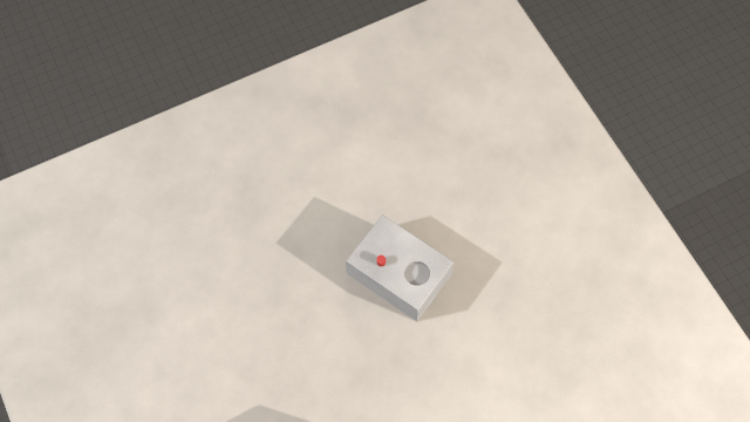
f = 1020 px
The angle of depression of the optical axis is 65°.
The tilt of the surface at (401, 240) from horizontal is 0°.
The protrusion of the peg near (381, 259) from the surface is 0.6 cm.
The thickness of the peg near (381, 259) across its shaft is 0.7 cm.
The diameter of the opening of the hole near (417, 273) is 2.0 cm.
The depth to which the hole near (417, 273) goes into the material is 0.5 cm.
